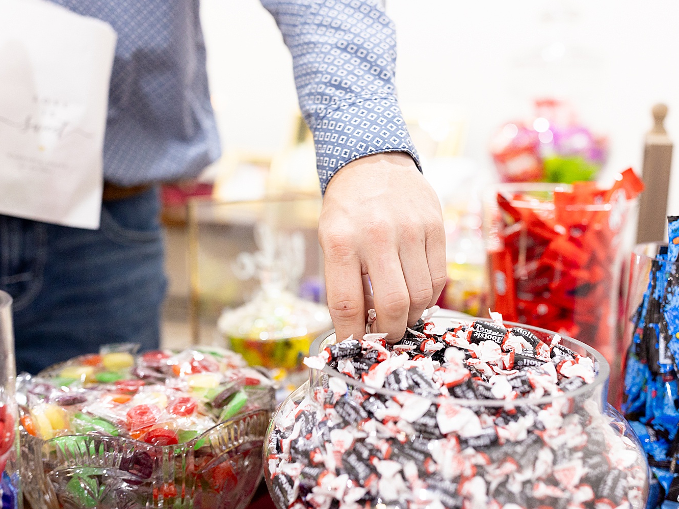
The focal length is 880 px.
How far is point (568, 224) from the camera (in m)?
0.766
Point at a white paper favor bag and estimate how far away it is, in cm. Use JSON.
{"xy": [35, 113], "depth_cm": 83.4}
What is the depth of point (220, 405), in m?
0.595
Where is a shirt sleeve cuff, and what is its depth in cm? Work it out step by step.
Pixel: (359, 134)
Opposite edges: (314, 148), (403, 121)
Size in pixels = √((403 - 314)² + (148 - 121)²) = 93 px
Physical size ≈ 6.4 cm
Depth = focal length · physical size / size in pixels = 880 · 6.4 / 93 = 60.6 cm
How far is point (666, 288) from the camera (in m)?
0.571
